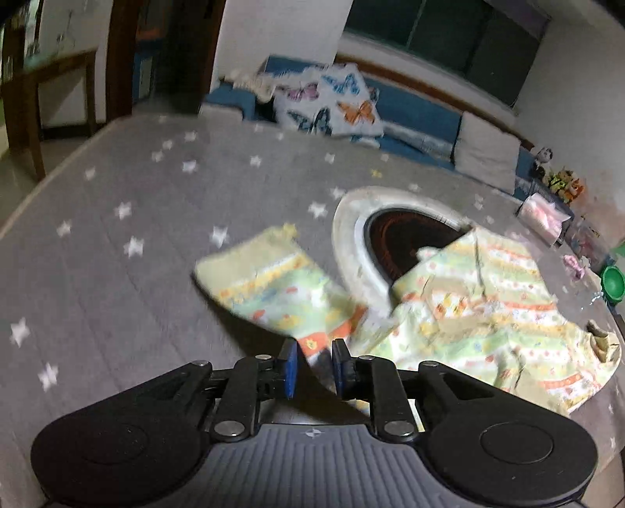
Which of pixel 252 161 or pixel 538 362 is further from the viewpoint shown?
pixel 252 161

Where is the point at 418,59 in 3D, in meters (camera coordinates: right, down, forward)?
(0.875, -1.826, 1.852)

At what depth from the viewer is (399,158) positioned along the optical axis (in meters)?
0.584

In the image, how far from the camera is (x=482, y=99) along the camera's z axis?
6.837 feet

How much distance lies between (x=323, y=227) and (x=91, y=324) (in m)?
0.263

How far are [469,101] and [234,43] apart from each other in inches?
82.80

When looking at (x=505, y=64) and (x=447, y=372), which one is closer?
(x=447, y=372)

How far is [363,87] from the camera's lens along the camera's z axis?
1402mm

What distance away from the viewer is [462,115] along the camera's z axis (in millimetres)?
1643

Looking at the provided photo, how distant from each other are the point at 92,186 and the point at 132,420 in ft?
1.233

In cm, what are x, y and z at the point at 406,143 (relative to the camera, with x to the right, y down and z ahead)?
(61.0, -87.5, 173.4)

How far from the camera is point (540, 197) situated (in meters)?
0.542

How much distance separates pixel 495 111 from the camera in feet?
7.093

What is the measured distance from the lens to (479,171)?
5.702 feet

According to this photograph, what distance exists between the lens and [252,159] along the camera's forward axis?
41.3 cm

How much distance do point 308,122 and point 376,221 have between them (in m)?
1.164

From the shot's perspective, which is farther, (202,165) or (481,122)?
(481,122)

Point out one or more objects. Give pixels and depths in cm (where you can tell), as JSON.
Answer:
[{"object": "dark wooden doorway", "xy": [120, 58]}, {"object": "white butterfly-print pillow", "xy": [332, 102], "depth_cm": 133.5}, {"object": "patterned garment", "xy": [476, 308], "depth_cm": 29.6}, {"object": "starred table", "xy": [116, 281], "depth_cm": 21.5}]
